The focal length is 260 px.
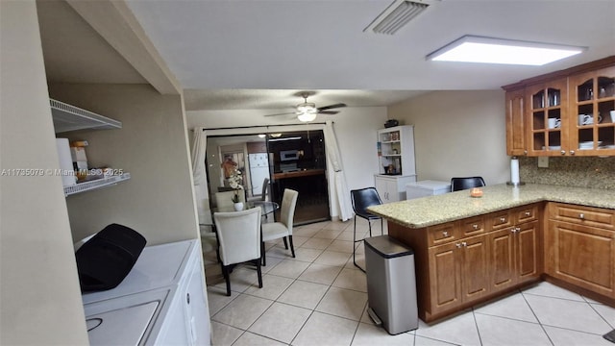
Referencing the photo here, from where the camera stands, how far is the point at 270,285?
2.90m

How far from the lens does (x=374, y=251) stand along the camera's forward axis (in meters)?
2.06

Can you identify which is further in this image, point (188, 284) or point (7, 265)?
point (188, 284)

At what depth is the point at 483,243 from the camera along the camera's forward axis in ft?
7.01

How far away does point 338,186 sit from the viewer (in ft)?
16.7

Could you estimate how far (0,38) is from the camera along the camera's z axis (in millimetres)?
445

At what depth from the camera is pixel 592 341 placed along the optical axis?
70.1 inches

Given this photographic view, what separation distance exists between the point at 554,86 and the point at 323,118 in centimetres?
327

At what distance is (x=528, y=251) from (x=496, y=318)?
28.9 inches

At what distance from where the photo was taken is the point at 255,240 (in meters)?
2.81

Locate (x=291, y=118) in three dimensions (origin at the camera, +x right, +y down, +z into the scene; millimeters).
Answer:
(-293, -1002, 4809)

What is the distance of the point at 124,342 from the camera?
0.93 metres

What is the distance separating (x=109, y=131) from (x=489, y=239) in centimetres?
301

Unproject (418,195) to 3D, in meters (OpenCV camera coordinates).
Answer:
(1.77, 0.36, 4.15)

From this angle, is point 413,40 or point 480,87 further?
point 480,87

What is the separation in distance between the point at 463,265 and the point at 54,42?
285 centimetres

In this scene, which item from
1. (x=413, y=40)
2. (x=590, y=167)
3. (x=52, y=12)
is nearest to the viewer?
(x=52, y=12)

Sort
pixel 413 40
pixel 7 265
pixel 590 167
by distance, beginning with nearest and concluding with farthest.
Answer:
pixel 7 265, pixel 413 40, pixel 590 167

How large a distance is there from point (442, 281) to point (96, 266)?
2.23m

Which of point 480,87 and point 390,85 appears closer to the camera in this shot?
point 390,85

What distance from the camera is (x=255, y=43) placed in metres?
1.42

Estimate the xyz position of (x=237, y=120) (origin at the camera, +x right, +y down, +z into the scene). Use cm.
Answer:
(-122, -92, 457)

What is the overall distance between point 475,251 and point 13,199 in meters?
2.56
